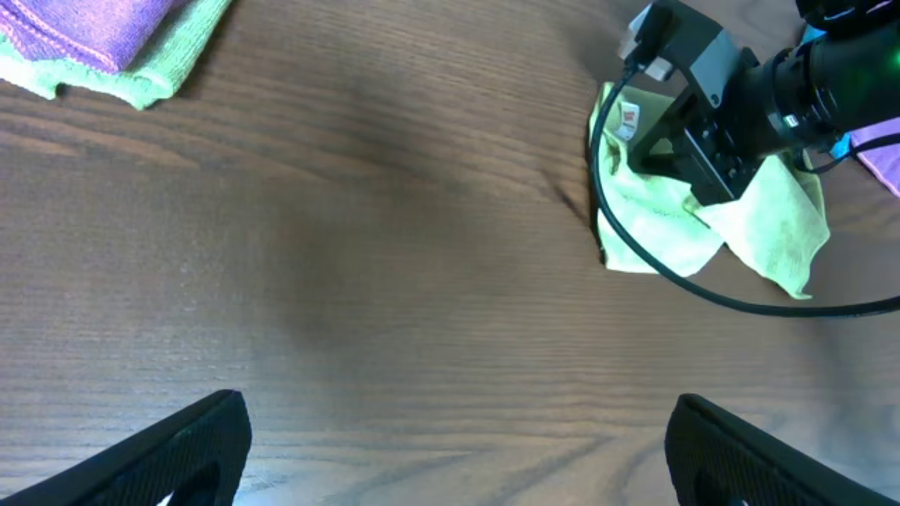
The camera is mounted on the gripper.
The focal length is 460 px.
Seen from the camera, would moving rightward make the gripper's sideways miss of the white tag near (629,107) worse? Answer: no
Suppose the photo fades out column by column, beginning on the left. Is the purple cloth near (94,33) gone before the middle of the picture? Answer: yes
